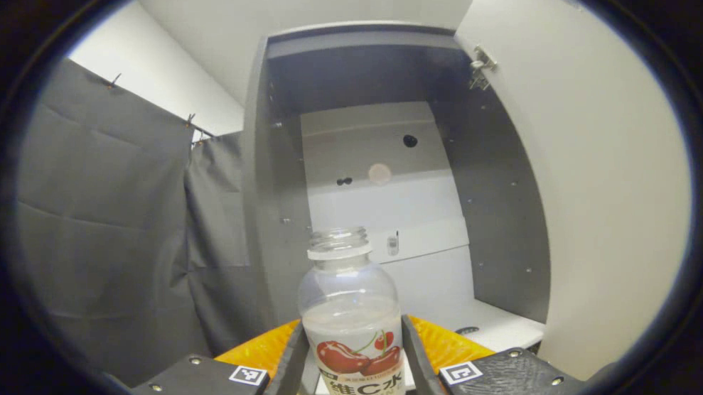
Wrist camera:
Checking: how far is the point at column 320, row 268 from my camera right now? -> approx. 12.2 cm
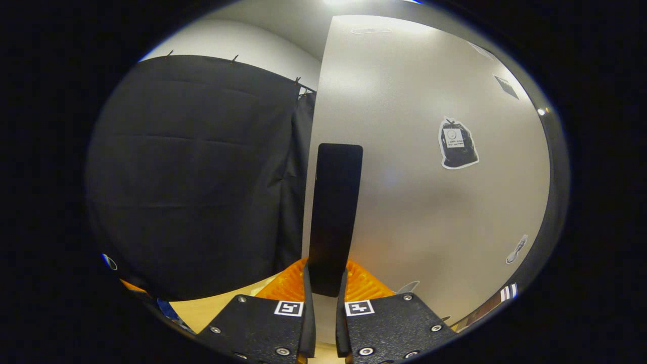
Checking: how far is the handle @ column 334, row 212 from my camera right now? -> approx. 12.6 cm
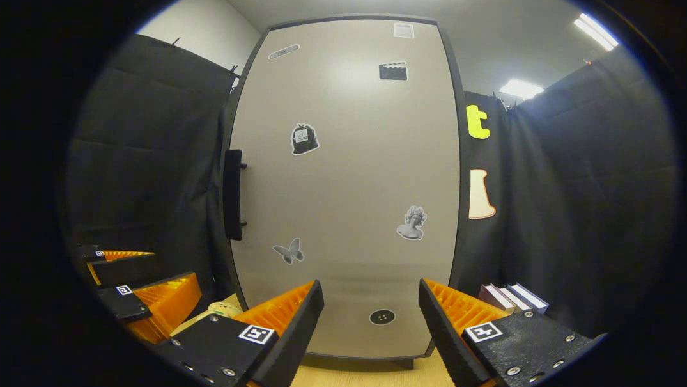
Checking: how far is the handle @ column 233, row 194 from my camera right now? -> approx. 28.2 cm
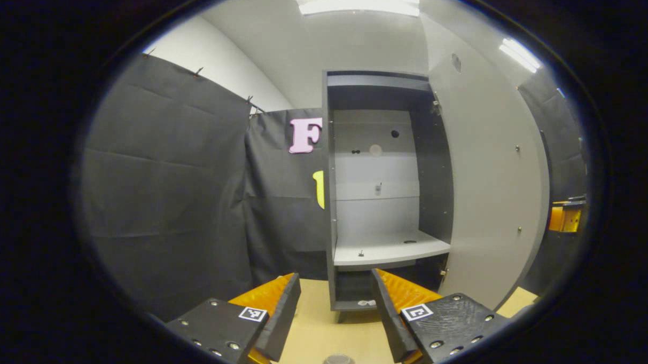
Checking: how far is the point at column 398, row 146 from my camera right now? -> approx. 72.2 cm
